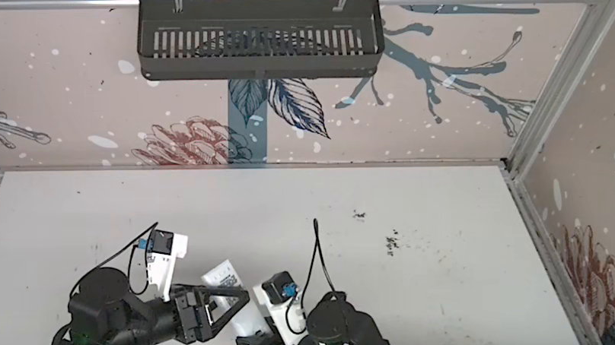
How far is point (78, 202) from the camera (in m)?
1.217
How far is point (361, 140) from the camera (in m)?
1.245
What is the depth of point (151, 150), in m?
1.269
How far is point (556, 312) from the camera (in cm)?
100.7
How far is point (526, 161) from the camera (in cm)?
124.1
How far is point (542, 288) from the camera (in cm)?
104.5
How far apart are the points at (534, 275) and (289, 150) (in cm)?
56.0
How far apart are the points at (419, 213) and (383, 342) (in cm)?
61.4
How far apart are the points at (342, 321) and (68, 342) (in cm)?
32.8
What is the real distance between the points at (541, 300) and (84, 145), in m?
0.990
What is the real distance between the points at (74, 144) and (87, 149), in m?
0.032
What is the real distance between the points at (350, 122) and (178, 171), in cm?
40.3
